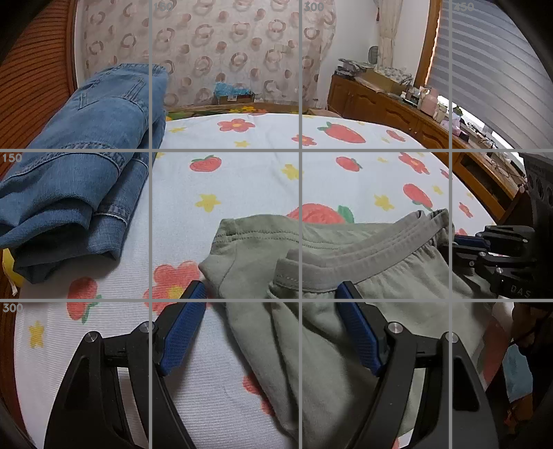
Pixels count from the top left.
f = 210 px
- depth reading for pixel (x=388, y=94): 127.1 cm
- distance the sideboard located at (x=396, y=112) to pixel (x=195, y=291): 175.5 cm
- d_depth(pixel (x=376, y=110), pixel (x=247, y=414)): 131.1 cm
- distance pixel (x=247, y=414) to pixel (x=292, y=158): 23.6 cm
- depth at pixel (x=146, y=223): 14.8 cm
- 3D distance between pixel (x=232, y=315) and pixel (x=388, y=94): 191.7 cm
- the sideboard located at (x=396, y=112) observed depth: 121.6 cm
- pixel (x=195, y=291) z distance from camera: 10.2 cm
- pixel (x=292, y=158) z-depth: 23.2 cm
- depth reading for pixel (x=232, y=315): 9.9 cm
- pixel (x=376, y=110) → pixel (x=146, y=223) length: 185.6 cm
